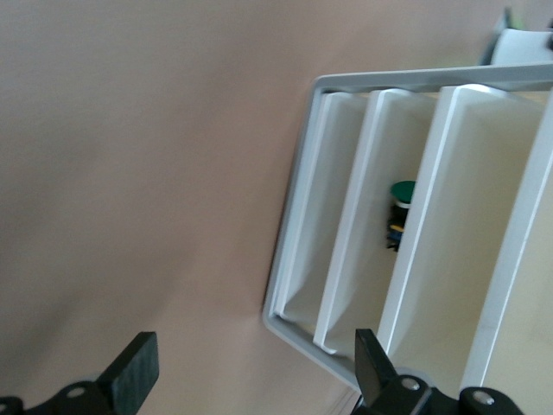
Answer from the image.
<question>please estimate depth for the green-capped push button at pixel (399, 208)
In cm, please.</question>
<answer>35.6 cm</answer>
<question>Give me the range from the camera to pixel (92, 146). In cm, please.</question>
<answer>22.9 cm</answer>
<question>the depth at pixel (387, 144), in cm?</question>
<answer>32.2 cm</answer>
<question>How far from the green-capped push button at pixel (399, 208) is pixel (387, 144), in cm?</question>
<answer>7.4 cm</answer>
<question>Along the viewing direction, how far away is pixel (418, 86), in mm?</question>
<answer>277 mm</answer>
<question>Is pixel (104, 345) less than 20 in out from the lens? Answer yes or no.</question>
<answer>Yes</answer>
